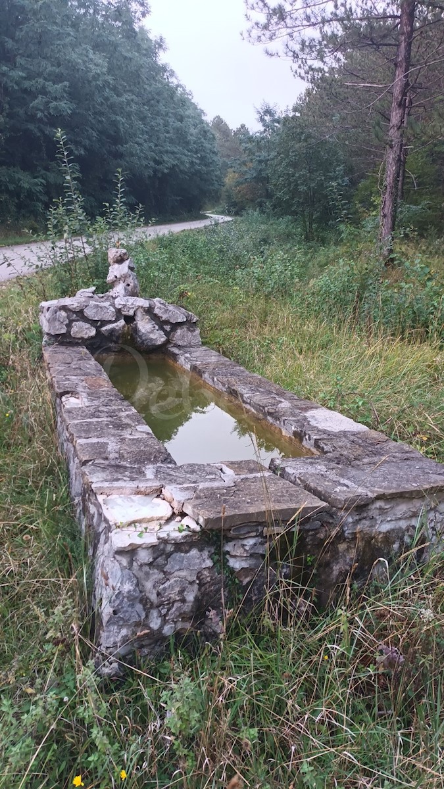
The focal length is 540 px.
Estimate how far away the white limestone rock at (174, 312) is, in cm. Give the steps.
Edges: (152, 300), (196, 319)
Real span ≈ 45.8 cm
Apparent span = √((196 − 152)² + (319 − 300)²) = 48 px
Depth = focal length × real span ÷ apparent span = 540 × 45.8 ÷ 48 = 515.2 cm
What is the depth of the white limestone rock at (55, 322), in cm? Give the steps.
Edges: (54, 306), (54, 335)
Real span ≈ 25.7 cm
Apparent span = 335 − 306 = 29 px
Depth = focal length × real span ÷ apparent span = 540 × 25.7 ÷ 29 = 478.6 cm
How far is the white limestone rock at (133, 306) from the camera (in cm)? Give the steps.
Edges: (114, 305), (149, 306)
Real span ≈ 33.1 cm
Apparent span = √((149 − 114)² + (306 − 305)²) = 35 px
Depth = focal length × real span ÷ apparent span = 540 × 33.1 ÷ 35 = 510.7 cm
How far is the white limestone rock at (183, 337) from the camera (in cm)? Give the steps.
Edges: (169, 337), (200, 337)
Real span ≈ 30.4 cm
Apparent span = 200 − 169 = 31 px
Depth = focal length × real span ÷ apparent span = 540 × 30.4 ÷ 31 = 529.5 cm
